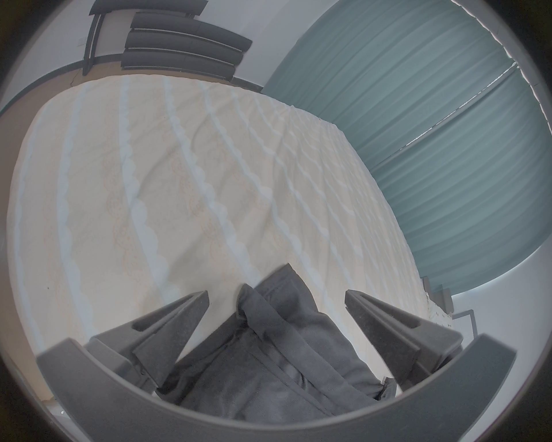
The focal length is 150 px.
Pixel 283,125 is more remote from the camera than pixel 181,232 by 10 in.
Pixel 365,204 is more remote from the camera than pixel 286,148 by 7 in.
Pixel 400,151 is more remote from the camera than pixel 309,291 by 32 in.
As the crow flies, pixel 309,291 to pixel 365,204 is 19 in.
The distance between the lens and pixel 155,257 is 4 in.
The segment joining pixel 283,125 and pixel 155,257 has a length of 17 in.
